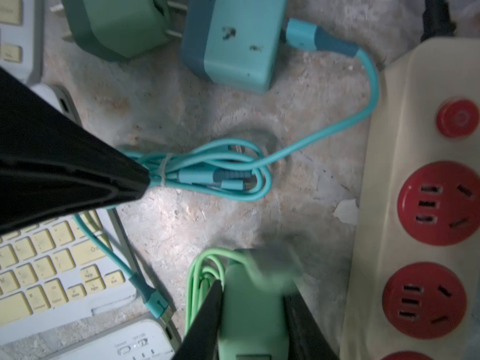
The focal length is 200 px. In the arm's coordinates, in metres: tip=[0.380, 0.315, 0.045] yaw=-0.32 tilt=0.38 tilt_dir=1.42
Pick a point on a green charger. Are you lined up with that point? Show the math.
Green charger: pixel (252, 318)
Going straight down, the gripper lands at: (250, 293)
Error right in the image ≈ 0.002 m
Error up in the image ≈ 0.004 m
Image right, in the arm's axes = (cos(yaw), sin(yaw)) = (cos(-0.32), sin(-0.32)) = (0.949, -0.315)
Image up, in the arm's axes = (-sin(yaw), cos(yaw)) = (0.315, 0.949)
Move = error right × image right + error up × image up = 0.002 × (0.949, -0.315) + 0.004 × (0.315, 0.949) = (0.003, 0.003) m
Target = tip + move = (0.380, 0.315) + (0.003, 0.003) = (0.383, 0.318) m
Length of the move = √(0.003² + 0.003²) = 0.004 m
Lined up (within 0.02 m)? 0.004 < 0.02, so yes
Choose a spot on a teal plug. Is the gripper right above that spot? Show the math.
Teal plug: pixel (154, 304)
Going straight down, the gripper lands at: (250, 293)
Error right in the image ≈ -0.068 m
Error up in the image ≈ -0.034 m
Image right, in the arm's axes = (cos(yaw), sin(yaw)) = (cos(-0.32), sin(-0.32)) = (0.949, -0.315)
Image up, in the arm's axes = (-sin(yaw), cos(yaw)) = (0.315, 0.949)
Move = error right × image right + error up × image up = -0.068 × (0.949, -0.315) + (-0.034) × (0.315, 0.949) = (-0.075, -0.011) m
Target = tip + move = (0.380, 0.315) + (-0.075, -0.011) = (0.305, 0.304) m
Length of the move = √((-0.075)² + (-0.011)²) = 0.076 m
Lined up (within 0.02 m)? 0.076 ≥ 0.02, so no
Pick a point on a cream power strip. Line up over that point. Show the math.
Cream power strip: pixel (442, 78)
Going straight down, the gripper lands at: (250, 293)
Error right in the image ≈ 0.081 m
Error up in the image ≈ 0.092 m
Image right, in the arm's axes = (cos(yaw), sin(yaw)) = (cos(-0.32), sin(-0.32)) = (0.949, -0.315)
Image up, in the arm's axes = (-sin(yaw), cos(yaw)) = (0.315, 0.949)
Move = error right × image right + error up × image up = 0.081 × (0.949, -0.315) + 0.092 × (0.315, 0.949) = (0.106, 0.062) m
Target = tip + move = (0.380, 0.315) + (0.106, 0.062) = (0.486, 0.377) m
Length of the move = √(0.106² + 0.062²) = 0.123 m
Already lined up (within 0.02 m)? 0.123 ≥ 0.02, so no
